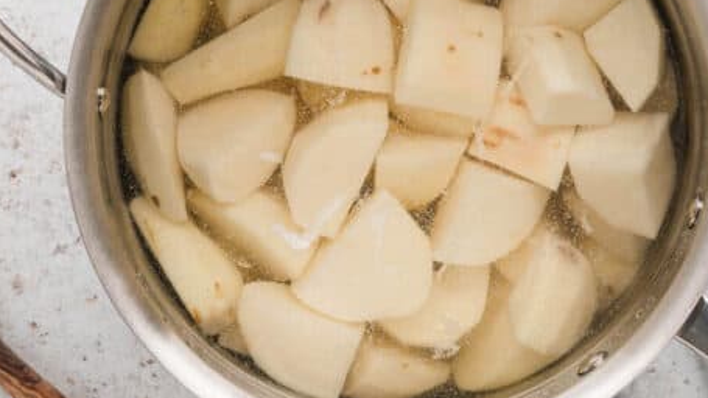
the potato piece with brown spot at 343,38 z-depth = 552mm
measured distance the peeled potato chunk at 153,142 to the pot rim at 634,342 = 166mm
depth reading for the peeled potato chunk at 153,142 = 561mm
the pot rim depth (from camera) = 545mm
sensor-to-point at 410,50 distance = 549mm
